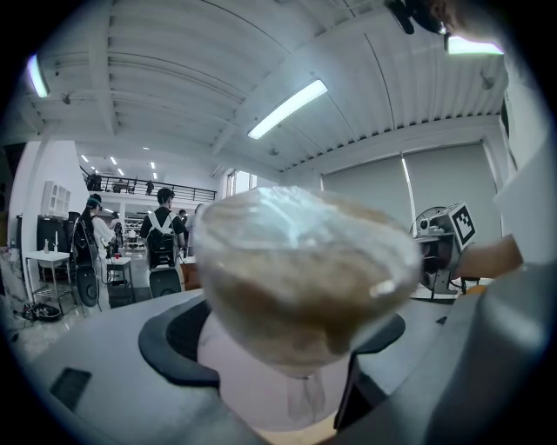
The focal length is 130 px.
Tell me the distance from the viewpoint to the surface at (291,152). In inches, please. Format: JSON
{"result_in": 109.4}
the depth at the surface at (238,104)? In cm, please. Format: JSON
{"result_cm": 145.7}
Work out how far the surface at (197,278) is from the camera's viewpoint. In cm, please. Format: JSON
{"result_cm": 179.3}
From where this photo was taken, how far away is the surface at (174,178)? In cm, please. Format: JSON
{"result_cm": 527.7}
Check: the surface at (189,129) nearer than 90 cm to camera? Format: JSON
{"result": false}
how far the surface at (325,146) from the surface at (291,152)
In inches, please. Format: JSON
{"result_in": 29.3}
